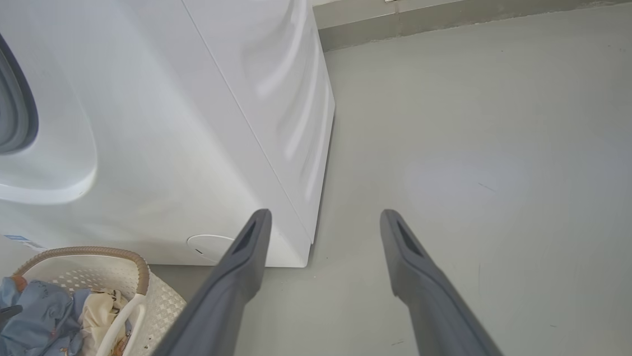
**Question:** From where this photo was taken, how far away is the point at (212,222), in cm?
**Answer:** 32.1 centimeters

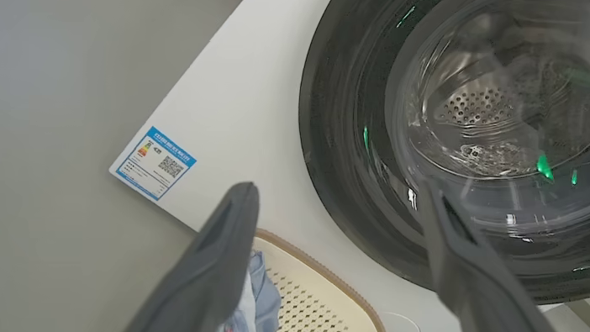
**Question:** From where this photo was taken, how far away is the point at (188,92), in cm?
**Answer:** 45.7 centimeters

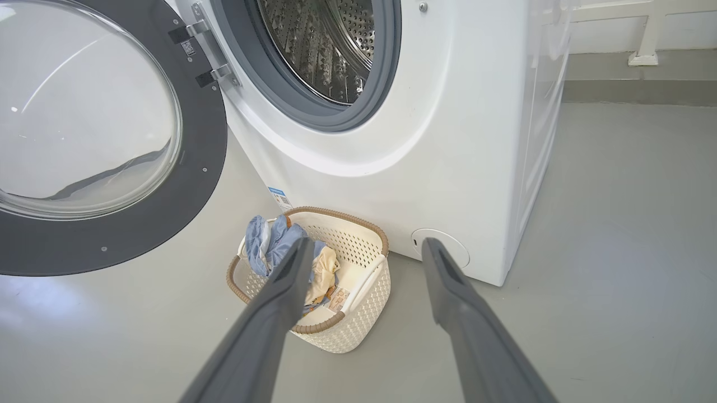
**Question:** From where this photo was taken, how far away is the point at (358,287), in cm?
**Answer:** 36.9 centimeters

